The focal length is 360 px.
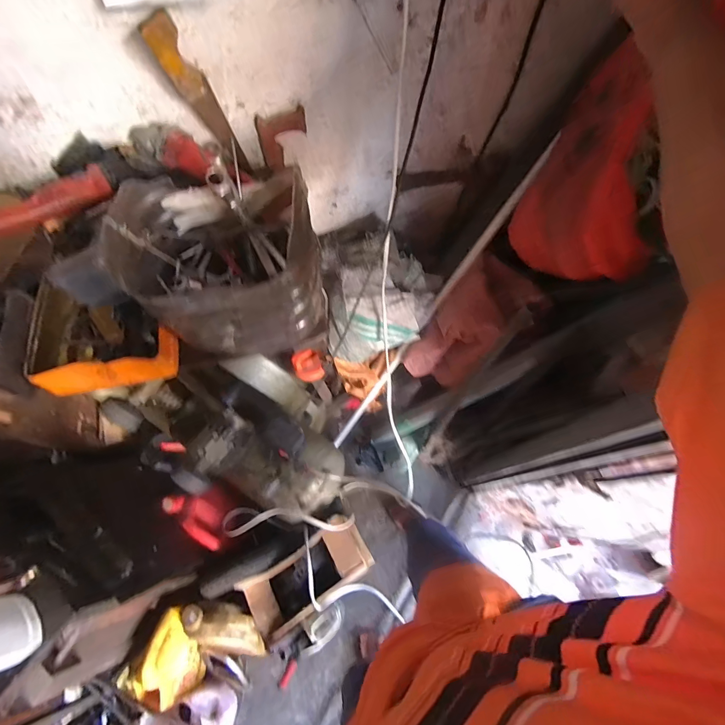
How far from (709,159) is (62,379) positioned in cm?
80.9

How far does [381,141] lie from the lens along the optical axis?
32.61 inches

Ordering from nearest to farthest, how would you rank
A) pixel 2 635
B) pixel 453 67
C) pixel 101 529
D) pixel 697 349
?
pixel 697 349 → pixel 2 635 → pixel 453 67 → pixel 101 529

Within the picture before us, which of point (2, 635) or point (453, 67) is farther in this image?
point (453, 67)

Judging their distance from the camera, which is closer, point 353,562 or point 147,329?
point 147,329

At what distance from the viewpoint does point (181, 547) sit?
39.36 inches

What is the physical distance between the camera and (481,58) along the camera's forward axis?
2.292ft

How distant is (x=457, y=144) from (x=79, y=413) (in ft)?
4.769

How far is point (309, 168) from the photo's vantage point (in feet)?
2.797

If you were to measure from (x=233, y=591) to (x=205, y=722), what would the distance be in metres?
0.320

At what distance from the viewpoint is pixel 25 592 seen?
60.9 cm

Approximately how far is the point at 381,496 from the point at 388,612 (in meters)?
0.346

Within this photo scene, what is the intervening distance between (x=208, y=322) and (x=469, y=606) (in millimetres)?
557

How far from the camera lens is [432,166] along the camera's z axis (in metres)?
0.887

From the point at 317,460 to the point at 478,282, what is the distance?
26.27 inches

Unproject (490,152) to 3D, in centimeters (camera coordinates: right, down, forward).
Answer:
(31.3, -51.4, 88.7)

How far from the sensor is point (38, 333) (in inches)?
24.34

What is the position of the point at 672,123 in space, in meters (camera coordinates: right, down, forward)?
(0.216, -0.166, 0.252)

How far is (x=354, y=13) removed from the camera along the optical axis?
60.3 cm

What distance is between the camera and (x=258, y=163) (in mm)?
807

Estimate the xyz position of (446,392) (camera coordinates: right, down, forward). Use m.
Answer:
(0.252, 0.090, 1.090)

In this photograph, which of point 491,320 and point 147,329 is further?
point 491,320

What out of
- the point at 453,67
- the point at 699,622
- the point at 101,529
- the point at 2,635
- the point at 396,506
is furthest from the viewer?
the point at 396,506
